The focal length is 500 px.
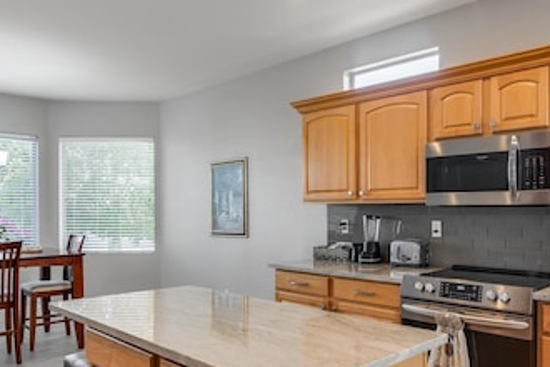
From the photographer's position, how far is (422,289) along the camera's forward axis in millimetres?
2753

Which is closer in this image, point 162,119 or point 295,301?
point 295,301

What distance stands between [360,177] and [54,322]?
375cm

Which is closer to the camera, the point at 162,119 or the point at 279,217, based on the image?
the point at 279,217

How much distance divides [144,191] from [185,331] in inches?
200

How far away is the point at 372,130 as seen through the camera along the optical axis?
3.50 meters

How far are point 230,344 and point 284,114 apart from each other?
344 centimetres

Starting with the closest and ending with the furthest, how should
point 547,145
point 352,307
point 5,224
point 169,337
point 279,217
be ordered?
1. point 169,337
2. point 547,145
3. point 352,307
4. point 279,217
5. point 5,224

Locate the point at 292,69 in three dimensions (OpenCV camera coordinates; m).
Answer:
(0.19, -1.05, 4.71)

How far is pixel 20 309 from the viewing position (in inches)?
187

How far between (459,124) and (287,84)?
2.12 metres

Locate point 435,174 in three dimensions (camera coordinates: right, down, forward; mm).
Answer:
(1020, -56, 3046)

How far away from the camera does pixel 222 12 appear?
3.67m

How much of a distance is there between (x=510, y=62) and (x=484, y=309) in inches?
54.0

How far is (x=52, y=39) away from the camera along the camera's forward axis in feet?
14.1

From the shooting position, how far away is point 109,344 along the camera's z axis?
75.3 inches

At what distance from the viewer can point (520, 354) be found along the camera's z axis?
2.30 m

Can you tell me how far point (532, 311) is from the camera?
7.48ft

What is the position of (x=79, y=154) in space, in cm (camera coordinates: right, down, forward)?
(-240, -35, 662)

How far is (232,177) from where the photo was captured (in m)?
5.37

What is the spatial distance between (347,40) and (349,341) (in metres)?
3.15

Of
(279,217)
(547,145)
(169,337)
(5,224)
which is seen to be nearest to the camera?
(169,337)

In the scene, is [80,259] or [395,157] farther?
[80,259]
